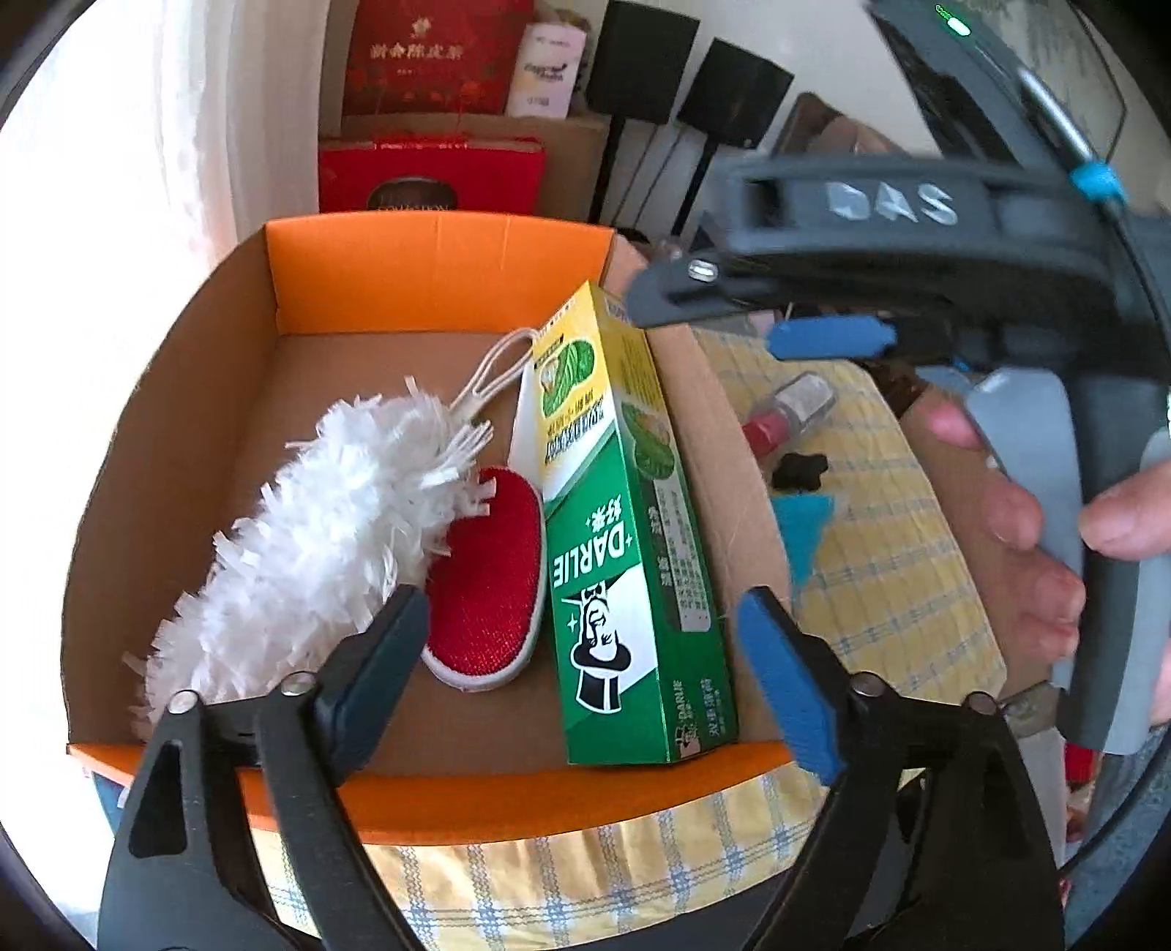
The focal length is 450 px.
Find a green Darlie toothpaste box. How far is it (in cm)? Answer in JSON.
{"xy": [630, 557], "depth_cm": 15.9}
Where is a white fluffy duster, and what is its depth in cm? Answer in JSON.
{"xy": [323, 527], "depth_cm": 13.8}
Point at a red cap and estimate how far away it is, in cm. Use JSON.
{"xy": [766, 434], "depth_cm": 29.0}
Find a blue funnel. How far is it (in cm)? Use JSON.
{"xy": [806, 527], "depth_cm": 21.8}
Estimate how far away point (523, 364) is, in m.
0.287
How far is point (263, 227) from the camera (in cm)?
20.1
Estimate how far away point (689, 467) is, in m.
0.212
